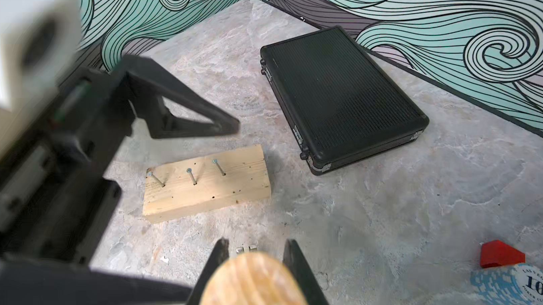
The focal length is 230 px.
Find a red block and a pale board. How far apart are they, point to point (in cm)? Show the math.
Red block: at (500, 254), depth ≈ 29.8 cm
Pale board: at (178, 199), depth ≈ 35.6 cm
Difference in the image plane ≈ 44.8 cm
Depth difference = 35.6 − 29.8 = 5.8 cm
Total distance = √(difference in the image plane² + depth difference²) = √(44.8² + 5.8²) = 45.2 cm
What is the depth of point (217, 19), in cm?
72.9
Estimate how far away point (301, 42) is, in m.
0.531
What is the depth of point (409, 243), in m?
0.337
